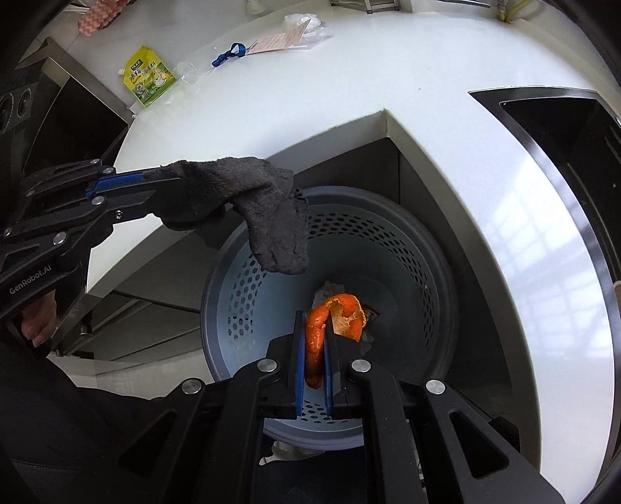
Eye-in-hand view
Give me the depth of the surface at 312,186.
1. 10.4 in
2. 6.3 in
1.
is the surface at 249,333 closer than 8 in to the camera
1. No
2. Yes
1.
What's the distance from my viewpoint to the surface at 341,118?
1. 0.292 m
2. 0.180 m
2.
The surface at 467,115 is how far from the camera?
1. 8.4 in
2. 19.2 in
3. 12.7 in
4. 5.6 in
4.
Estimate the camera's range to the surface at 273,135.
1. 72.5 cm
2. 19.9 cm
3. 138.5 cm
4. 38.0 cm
2.
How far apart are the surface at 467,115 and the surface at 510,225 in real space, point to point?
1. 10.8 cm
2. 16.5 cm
1.
